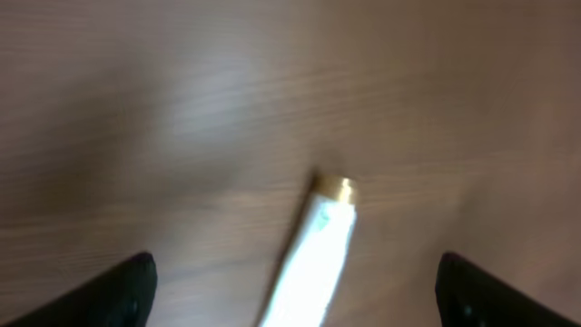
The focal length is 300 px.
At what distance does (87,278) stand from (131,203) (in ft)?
0.247

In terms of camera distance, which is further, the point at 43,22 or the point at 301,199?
the point at 301,199

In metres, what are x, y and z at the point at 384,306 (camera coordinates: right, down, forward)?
(0.127, 0.195, 0.403)

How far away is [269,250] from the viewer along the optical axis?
0.320 metres

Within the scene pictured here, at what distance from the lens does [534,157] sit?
0.486 m

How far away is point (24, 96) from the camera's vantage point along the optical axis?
22.0 cm

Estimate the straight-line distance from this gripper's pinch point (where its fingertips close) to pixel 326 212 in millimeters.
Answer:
202

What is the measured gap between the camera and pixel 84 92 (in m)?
0.234

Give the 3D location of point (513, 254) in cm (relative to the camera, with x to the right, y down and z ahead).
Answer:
(38.5, 15.7, 50.6)

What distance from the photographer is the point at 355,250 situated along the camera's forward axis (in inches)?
14.47

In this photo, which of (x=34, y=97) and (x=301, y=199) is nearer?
(x=34, y=97)

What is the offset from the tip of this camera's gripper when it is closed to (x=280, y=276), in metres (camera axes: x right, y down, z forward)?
(-0.012, 0.090, 0.231)

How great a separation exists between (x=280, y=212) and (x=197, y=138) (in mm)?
116

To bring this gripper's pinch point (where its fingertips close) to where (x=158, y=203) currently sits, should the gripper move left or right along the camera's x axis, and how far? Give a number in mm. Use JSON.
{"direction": "left", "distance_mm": 121}

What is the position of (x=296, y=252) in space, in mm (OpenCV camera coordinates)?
(5, 92, 312)

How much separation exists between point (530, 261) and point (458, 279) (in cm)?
61.6

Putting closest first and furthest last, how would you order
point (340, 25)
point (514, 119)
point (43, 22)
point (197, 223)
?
point (43, 22) < point (197, 223) < point (340, 25) < point (514, 119)

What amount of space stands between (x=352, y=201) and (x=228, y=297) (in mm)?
166

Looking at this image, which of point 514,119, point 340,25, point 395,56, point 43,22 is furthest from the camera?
point 514,119

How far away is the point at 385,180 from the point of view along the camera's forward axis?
1.209ft

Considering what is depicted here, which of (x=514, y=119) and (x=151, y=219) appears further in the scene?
(x=514, y=119)

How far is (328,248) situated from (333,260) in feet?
0.054

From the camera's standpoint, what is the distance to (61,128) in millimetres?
232

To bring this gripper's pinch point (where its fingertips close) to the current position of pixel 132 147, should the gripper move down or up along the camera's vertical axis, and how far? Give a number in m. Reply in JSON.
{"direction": "up", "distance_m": 0.048}

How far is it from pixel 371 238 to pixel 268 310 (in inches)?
6.02

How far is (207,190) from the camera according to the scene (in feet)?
0.932

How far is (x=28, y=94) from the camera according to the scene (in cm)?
22.1
